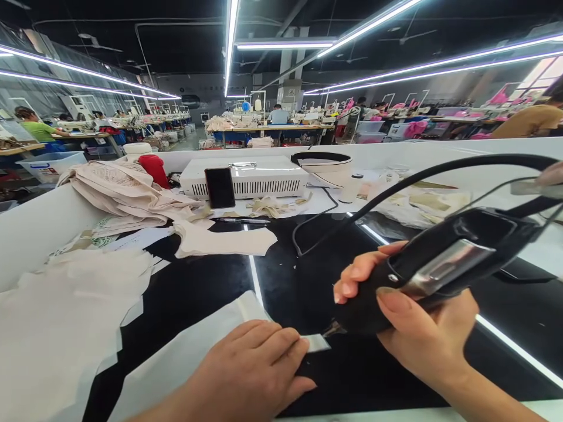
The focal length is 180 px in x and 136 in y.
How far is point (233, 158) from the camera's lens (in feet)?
2.296

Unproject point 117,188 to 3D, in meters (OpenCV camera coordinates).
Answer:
(-0.409, -0.075, 0.373)

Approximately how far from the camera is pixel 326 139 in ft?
11.719

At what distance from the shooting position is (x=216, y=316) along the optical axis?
0.800 feet

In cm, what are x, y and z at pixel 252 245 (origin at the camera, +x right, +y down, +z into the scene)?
(-6.3, 9.8, 38.5)

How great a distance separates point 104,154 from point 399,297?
175.64 inches

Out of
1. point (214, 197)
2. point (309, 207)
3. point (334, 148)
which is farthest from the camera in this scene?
point (334, 148)

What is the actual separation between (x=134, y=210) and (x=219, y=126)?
289.4 centimetres

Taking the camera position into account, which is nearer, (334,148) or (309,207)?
(309,207)

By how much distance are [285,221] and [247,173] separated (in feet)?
0.768

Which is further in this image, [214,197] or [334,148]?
[334,148]

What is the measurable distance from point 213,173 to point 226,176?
0.037 metres

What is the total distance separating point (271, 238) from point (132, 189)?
40.2cm

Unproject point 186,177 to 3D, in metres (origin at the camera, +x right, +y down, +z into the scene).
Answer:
(-0.286, -0.135, 0.495)

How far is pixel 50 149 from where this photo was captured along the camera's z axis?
141.9cm

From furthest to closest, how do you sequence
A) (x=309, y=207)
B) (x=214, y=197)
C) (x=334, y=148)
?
(x=334, y=148) → (x=309, y=207) → (x=214, y=197)

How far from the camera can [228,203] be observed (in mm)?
541

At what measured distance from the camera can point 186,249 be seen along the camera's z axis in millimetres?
324

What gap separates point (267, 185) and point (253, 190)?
0.047m

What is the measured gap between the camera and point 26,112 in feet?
4.685

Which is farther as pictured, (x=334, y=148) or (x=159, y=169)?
(x=334, y=148)

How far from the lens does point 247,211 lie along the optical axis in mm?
530

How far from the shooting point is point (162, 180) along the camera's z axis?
21.98 inches
